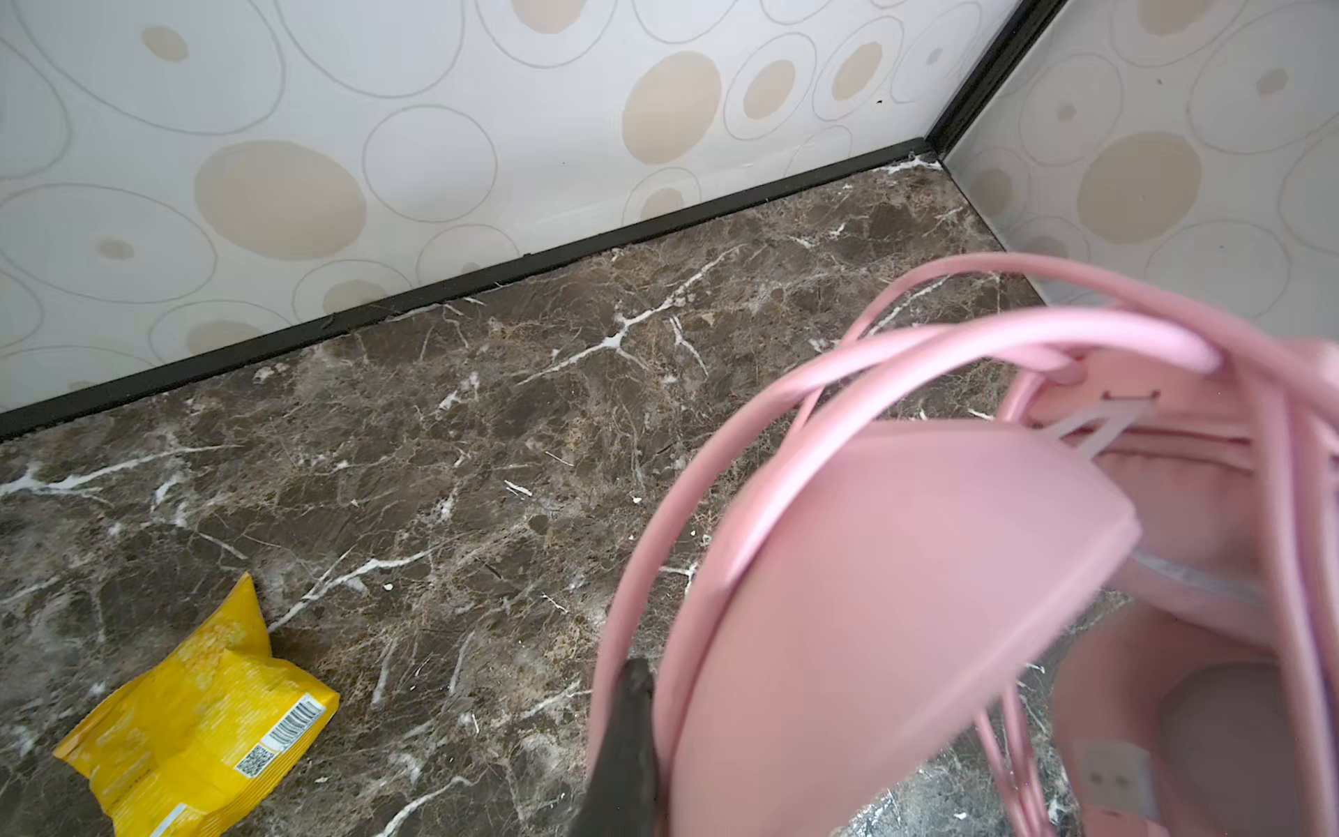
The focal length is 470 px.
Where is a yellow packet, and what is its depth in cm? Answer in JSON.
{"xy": [188, 745], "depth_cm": 27.7}
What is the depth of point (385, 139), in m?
0.354
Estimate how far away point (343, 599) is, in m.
0.362
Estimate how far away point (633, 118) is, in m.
0.435
